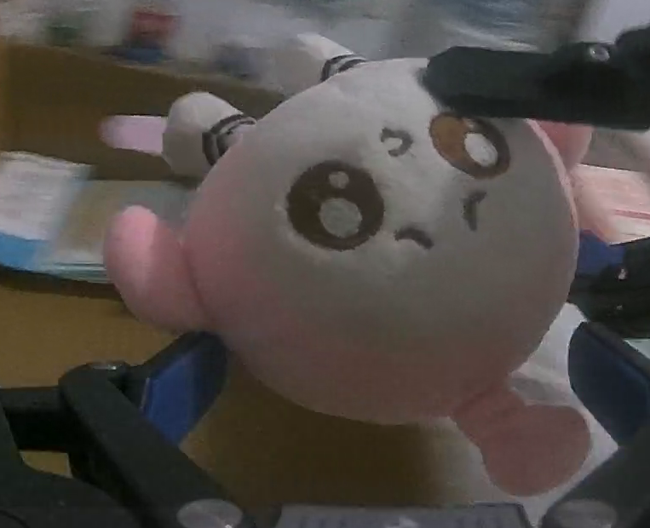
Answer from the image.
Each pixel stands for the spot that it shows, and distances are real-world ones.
The distance of point (631,228) from point (164,75) is about 44.1 cm.
The difference in camera distance, point (146,39) minus point (607,198), is 126.9 cm.
Measured from the camera, the farther of point (548,83) and point (631,228) is point (631,228).
Measured from the camera, point (164,75) is 44.6 cm away.
In the depth comparison of point (161,303) and point (146,180), the closer one is point (161,303).
Measured point to point, point (146,39) and point (161,303) are 192.2 cm apart.
